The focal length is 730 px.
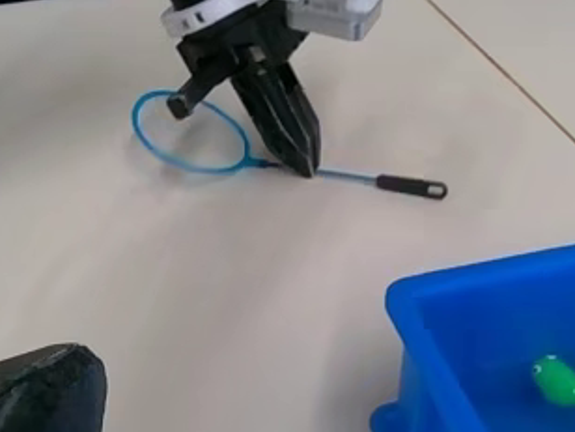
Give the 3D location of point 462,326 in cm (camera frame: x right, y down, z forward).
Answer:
(6.5, 4.1, 26.7)

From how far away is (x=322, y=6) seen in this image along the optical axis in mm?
376

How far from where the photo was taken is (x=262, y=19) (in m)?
0.39

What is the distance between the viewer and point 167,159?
457mm

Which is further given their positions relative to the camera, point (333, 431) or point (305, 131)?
point (305, 131)

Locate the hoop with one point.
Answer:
(182, 135)

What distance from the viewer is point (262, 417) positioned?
31.1 centimetres

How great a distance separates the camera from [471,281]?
0.26 metres

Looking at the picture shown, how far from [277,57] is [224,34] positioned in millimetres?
30

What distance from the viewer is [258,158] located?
1.501 feet

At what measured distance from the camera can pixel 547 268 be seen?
0.862 ft

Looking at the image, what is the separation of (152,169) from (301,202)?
0.314 feet

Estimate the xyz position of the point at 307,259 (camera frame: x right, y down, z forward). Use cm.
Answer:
(1.1, 2.3, 39.1)

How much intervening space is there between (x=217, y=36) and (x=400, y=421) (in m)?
0.22

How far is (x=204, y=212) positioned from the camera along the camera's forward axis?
0.42 metres

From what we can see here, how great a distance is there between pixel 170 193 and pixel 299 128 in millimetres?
85

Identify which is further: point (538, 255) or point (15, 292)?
point (15, 292)
